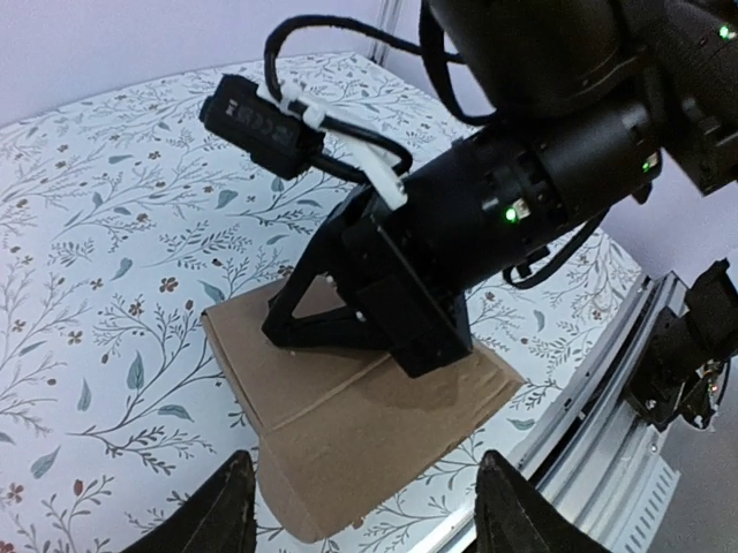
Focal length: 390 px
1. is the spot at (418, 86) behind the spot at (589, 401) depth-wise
Yes.
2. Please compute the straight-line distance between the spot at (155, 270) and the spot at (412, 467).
Roughly 27.4 cm.
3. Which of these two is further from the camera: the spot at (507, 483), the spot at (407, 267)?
The spot at (407, 267).
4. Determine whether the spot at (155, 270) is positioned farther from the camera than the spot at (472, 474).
Yes.
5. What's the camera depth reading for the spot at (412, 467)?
Roughly 15.1 cm.
